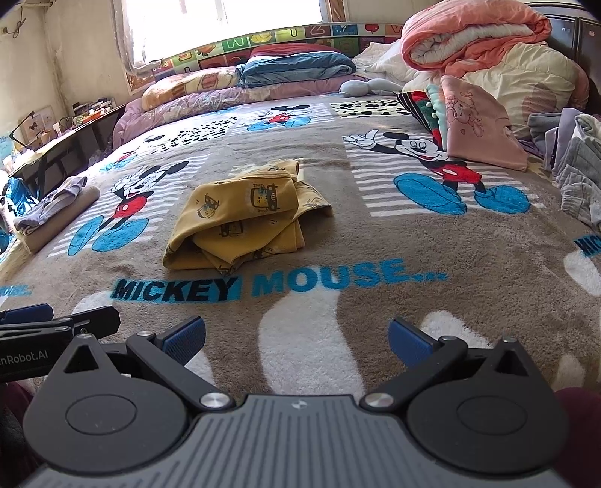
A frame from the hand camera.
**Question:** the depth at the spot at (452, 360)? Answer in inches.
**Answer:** 2.7

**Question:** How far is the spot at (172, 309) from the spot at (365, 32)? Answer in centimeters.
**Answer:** 184.2

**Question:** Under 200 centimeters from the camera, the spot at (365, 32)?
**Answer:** yes

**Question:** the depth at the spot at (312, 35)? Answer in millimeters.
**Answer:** 1327

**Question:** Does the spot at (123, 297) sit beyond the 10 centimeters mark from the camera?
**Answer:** yes

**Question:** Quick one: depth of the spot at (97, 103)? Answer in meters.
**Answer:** 1.394

